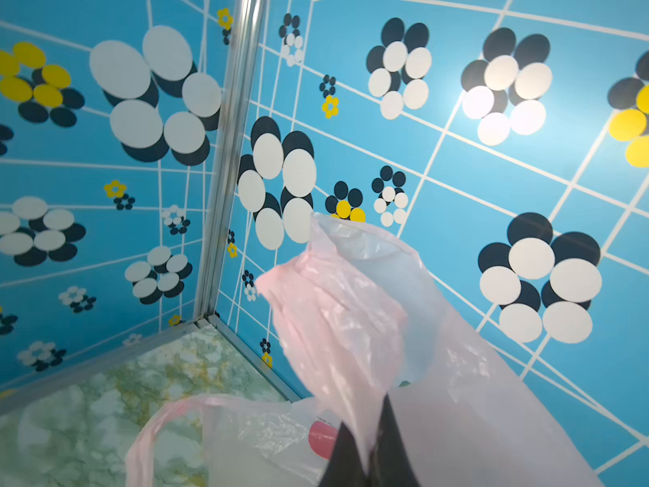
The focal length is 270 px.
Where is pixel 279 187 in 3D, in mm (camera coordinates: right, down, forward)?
(-92, -115, 614)

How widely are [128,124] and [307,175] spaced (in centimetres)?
31.2

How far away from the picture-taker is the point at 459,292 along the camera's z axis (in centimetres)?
41.1

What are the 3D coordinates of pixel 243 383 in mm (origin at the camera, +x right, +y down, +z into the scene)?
(-173, 291, 641)

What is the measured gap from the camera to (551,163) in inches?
12.46

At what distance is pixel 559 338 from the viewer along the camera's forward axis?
0.335 m

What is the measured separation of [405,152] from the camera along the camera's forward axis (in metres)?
0.434

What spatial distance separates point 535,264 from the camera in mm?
342

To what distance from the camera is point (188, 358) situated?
668 mm

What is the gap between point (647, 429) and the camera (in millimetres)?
288

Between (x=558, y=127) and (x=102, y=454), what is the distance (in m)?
0.809

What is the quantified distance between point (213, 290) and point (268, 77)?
533mm

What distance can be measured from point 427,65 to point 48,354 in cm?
84.1

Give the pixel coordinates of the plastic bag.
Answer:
(333, 337)

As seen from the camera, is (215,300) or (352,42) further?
(215,300)

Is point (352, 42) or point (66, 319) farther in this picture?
point (66, 319)

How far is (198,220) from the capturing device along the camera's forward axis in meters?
0.709

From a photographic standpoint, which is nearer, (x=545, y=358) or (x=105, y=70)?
(x=545, y=358)
